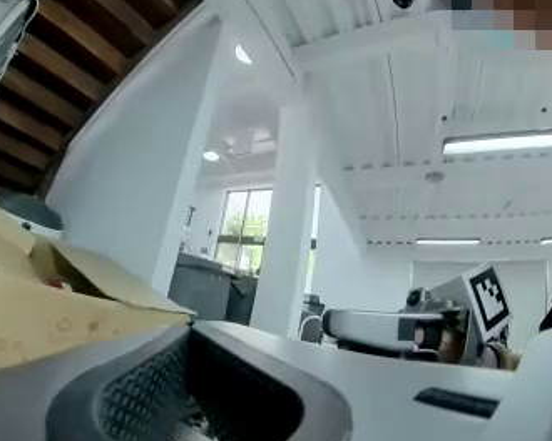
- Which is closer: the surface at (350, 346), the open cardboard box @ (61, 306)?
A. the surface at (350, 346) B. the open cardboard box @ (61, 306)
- A
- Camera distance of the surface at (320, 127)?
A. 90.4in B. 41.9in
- A
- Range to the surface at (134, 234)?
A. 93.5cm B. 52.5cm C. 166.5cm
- A
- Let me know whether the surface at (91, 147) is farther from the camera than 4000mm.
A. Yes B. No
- B
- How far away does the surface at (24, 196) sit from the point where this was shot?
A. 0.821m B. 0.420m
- A
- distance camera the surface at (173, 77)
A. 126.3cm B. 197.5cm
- A
